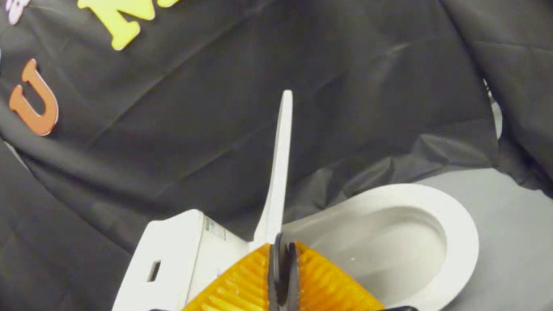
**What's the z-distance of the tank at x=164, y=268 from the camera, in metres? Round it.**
0.42 m

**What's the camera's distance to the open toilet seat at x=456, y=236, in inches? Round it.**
14 in

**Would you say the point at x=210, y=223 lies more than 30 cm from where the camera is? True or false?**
True

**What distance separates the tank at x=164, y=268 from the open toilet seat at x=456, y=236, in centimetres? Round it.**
54 cm

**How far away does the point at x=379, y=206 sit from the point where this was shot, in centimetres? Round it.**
49 cm

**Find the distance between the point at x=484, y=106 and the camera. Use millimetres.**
781 mm

